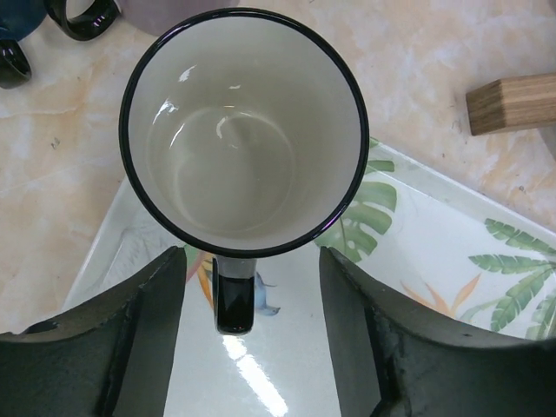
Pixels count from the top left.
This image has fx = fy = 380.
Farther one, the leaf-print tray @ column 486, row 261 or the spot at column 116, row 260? the leaf-print tray @ column 486, row 261
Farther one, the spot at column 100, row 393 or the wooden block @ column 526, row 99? the wooden block @ column 526, row 99
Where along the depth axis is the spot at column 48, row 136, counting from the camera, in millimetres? around 209 mm
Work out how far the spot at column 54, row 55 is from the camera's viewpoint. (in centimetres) around 21.0 cm
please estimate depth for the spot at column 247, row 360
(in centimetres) around 22.3 cm
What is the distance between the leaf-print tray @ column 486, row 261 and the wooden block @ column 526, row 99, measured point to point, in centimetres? around 10.5 cm
